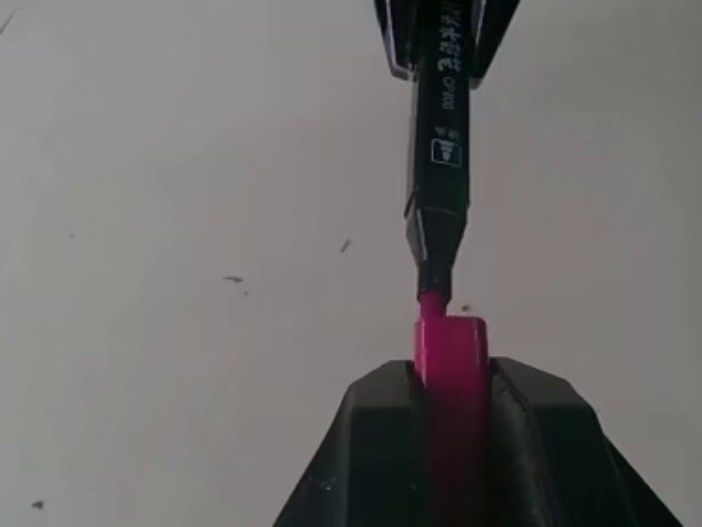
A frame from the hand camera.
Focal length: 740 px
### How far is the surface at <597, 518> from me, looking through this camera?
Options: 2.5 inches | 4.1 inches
2.5 inches

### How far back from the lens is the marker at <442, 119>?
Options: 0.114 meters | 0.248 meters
0.114 meters

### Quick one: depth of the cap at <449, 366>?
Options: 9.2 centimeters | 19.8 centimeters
9.2 centimeters

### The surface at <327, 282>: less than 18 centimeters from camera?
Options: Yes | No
No

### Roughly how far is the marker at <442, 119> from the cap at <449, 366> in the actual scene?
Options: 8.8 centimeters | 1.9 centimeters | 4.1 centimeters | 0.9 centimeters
4.1 centimeters

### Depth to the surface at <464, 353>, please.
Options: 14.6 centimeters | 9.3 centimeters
9.3 centimeters

